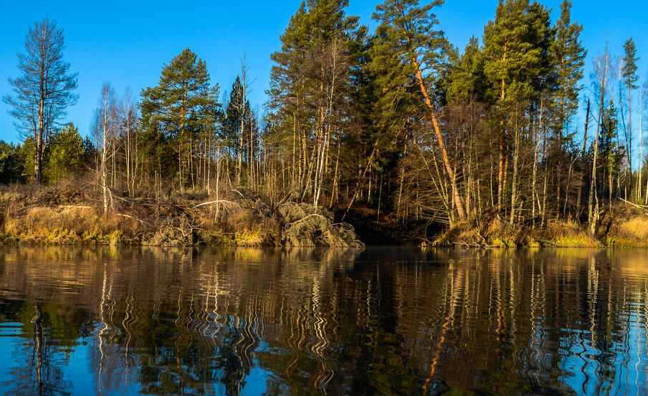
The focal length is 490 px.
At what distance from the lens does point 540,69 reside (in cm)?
4065

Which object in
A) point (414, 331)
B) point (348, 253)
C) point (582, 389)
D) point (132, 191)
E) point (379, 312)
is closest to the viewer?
point (582, 389)

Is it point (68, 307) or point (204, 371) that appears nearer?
point (204, 371)

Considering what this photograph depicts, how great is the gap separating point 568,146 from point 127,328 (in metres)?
50.7

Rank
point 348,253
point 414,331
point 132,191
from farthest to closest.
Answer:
1. point 132,191
2. point 348,253
3. point 414,331

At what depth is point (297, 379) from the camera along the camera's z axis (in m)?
5.49

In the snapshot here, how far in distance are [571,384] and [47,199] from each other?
3300 centimetres

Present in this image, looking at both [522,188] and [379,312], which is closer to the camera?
[379,312]

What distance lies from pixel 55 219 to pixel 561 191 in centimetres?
4121

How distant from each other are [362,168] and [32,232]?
27.3 metres

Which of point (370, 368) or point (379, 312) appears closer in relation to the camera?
point (370, 368)

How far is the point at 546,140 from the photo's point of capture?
40365 millimetres

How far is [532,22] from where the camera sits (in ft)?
136

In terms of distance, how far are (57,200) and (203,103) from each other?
21012 millimetres

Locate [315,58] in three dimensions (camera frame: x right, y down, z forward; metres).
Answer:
(-0.61, -9.84, 34.23)

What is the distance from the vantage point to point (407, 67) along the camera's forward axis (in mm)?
37589

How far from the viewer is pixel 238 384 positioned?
5398 mm

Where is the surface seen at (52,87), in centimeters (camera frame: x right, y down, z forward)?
(-2214, -902, 3876)

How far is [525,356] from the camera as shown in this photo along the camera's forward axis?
680cm

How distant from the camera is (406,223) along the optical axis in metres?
42.1

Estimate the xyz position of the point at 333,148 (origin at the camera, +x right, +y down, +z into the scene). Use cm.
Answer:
(80, -426, 4200)

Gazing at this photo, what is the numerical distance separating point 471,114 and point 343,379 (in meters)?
31.4

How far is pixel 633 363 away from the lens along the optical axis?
6746 millimetres
